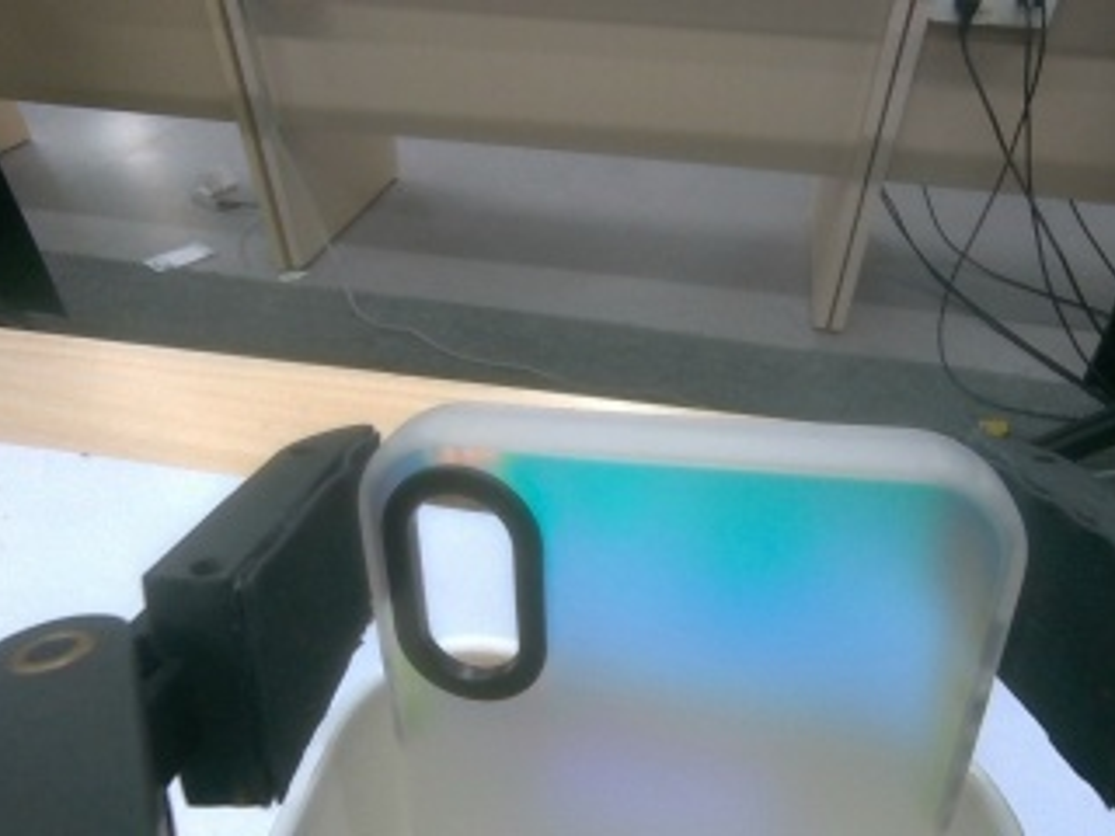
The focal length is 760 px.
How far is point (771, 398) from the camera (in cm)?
140.6
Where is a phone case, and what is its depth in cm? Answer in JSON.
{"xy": [771, 566], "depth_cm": 7.1}
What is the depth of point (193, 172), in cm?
209.5
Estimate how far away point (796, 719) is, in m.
0.08
